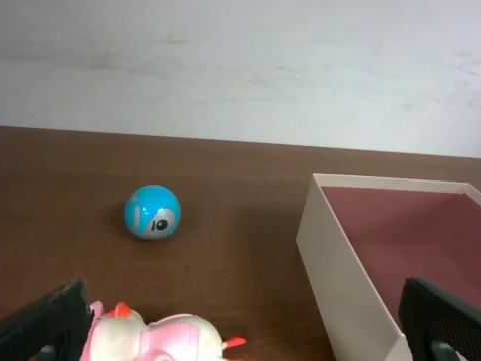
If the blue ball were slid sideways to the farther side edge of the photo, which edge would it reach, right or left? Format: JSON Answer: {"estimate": "right"}
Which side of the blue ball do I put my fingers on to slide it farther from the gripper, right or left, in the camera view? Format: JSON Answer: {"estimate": "right"}
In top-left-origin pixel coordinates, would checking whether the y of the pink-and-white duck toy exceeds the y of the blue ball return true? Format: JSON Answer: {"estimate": "yes"}
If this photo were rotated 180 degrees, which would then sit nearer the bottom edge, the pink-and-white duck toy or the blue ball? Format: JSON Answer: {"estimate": "the blue ball"}
